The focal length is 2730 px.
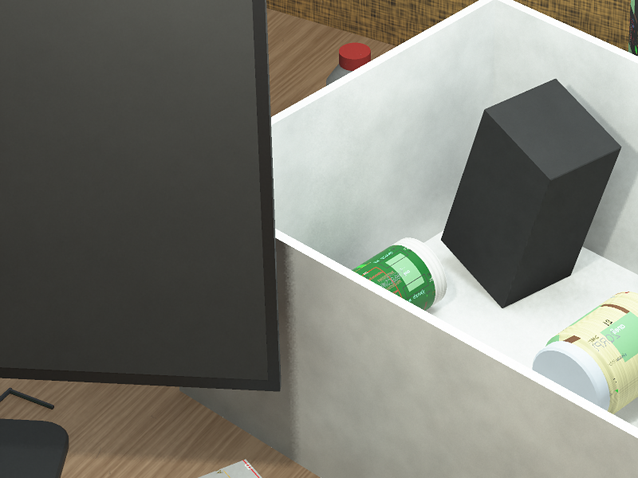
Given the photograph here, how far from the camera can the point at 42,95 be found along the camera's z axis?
6.530 ft

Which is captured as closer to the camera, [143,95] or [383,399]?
[143,95]

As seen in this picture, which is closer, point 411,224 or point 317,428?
point 317,428

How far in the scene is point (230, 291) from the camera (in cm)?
207.6

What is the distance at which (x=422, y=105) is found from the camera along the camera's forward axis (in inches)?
94.77

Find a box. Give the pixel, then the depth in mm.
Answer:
(529, 192), 2310 mm

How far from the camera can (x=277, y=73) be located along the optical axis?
2.745 metres

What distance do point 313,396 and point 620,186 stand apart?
391 mm

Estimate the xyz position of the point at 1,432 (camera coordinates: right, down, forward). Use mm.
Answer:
(-264, 161, 2274)

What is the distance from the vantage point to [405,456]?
213.3cm

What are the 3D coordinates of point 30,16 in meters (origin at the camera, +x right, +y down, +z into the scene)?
(-0.206, -0.159, 1.952)

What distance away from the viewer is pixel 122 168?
202.1cm

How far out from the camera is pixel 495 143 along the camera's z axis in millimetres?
2324

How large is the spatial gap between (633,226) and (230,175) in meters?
0.535

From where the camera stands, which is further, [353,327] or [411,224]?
[411,224]

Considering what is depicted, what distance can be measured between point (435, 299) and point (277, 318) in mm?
326

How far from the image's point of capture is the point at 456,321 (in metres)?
2.396

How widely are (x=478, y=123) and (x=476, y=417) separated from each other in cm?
49.8
